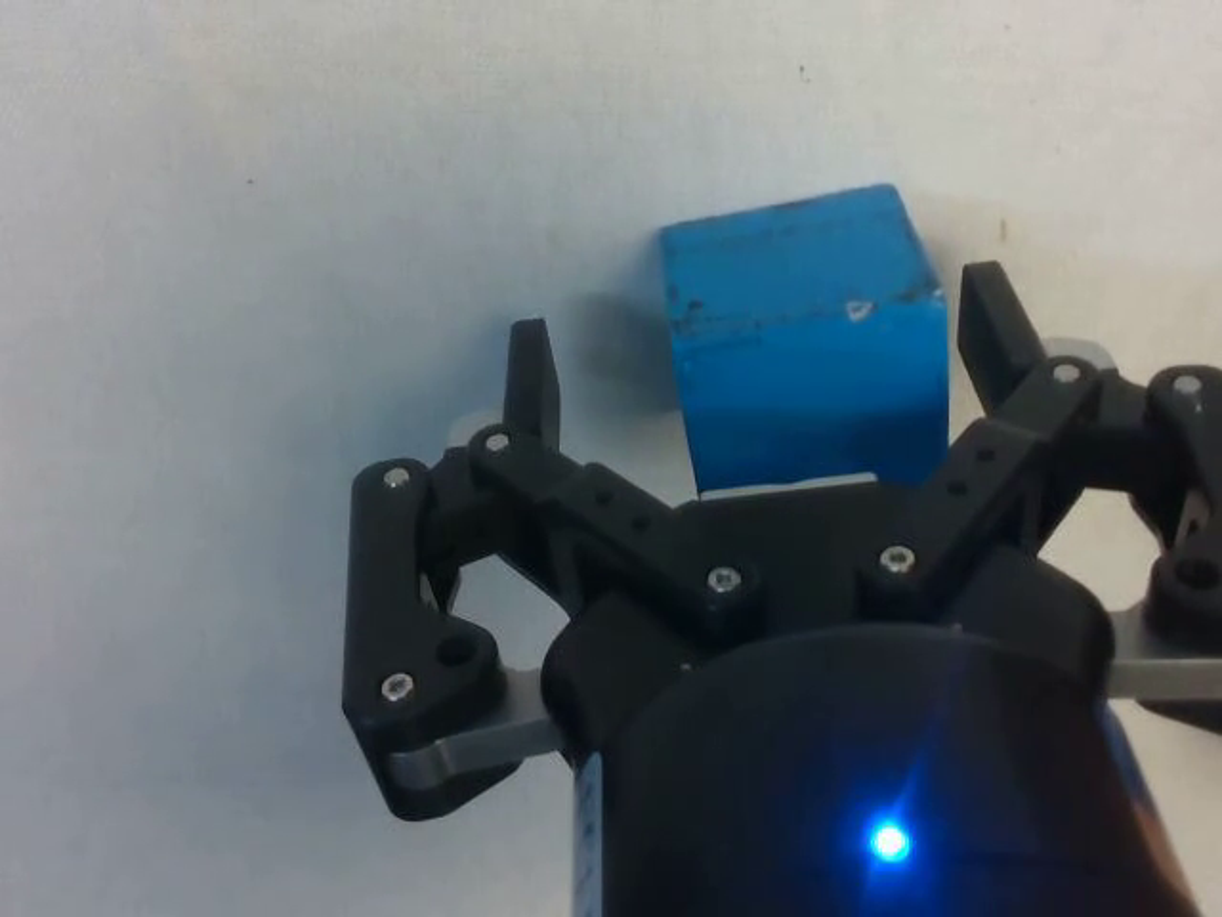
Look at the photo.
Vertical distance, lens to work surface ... 22.8 centimeters
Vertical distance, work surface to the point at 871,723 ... 15.6 centimeters
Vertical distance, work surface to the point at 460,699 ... 13.3 centimeters
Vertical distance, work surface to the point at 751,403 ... 5.0 centimeters
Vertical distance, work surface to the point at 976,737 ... 15.9 centimeters
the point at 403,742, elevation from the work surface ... 13.7 centimeters
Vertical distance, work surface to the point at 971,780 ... 16.4 centimeters
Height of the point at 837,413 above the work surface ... 5.1 centimeters
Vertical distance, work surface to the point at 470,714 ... 13.2 centimeters
